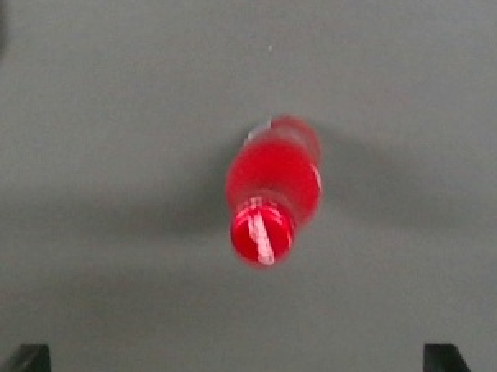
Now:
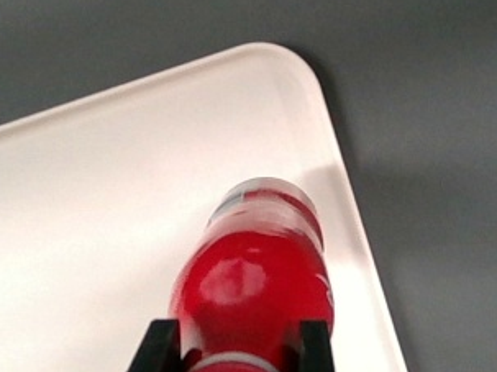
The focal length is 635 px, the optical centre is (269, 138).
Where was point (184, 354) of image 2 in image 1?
on the gripper
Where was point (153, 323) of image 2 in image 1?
on the gripper
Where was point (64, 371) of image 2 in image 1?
out of view
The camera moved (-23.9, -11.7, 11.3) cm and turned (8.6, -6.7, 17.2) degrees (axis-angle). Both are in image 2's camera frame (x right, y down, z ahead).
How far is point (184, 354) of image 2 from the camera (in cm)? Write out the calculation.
Same point in image 1: it moves with the camera, so can't triangulate
Depth ≈ 14.4 cm
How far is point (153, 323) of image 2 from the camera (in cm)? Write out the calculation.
Same point in image 1: it moves with the camera, so can't triangulate
Depth ≈ 14.4 cm
